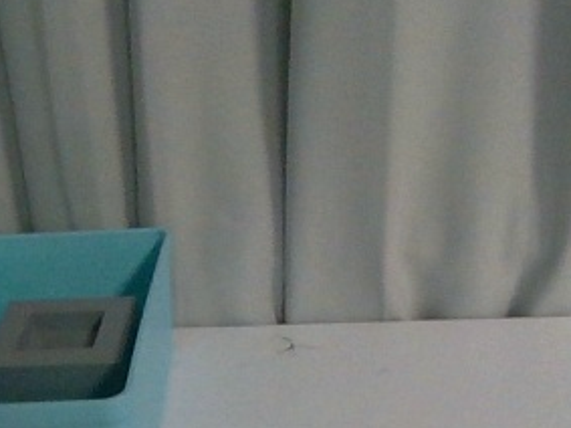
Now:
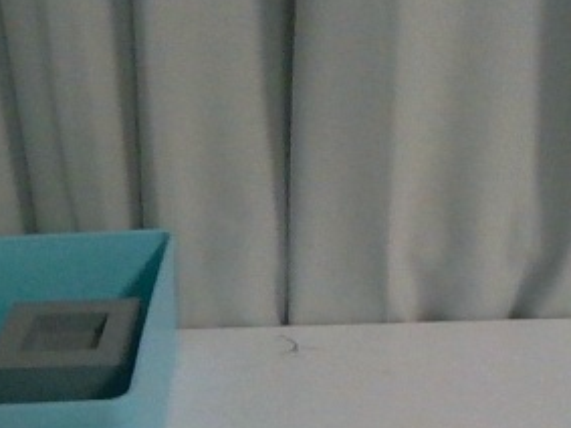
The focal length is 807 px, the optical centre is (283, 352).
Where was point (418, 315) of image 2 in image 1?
[416, 314]
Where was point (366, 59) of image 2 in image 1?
[363, 56]
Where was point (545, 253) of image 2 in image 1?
[543, 251]
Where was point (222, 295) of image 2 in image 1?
[219, 294]
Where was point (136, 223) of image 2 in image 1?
[132, 221]
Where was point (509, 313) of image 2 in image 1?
[506, 312]
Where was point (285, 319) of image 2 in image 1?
[282, 318]
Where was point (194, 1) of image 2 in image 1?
out of view
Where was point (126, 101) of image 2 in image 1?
[122, 99]
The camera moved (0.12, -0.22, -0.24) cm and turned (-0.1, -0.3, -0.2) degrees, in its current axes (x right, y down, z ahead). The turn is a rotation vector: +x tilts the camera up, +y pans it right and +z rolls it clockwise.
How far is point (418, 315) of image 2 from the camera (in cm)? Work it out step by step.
Match in image 1: (416, 314)
Lens distortion: small
Without the rotation = (416, 314) rotated by (0.1, 0.3, 0.2) degrees = (420, 313)
Parallax in x = 420 − 418 = 2 px, too small to triangulate
Depth ≈ 71.0 cm
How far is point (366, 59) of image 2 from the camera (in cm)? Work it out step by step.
Match in image 1: (363, 56)
Lens distortion: small
Without the rotation = (363, 56) rotated by (0.1, 0.3, 0.2) degrees = (368, 55)
Parallax in y = 55 − 59 = -4 px, too small to triangulate
Depth ≈ 55.8 cm
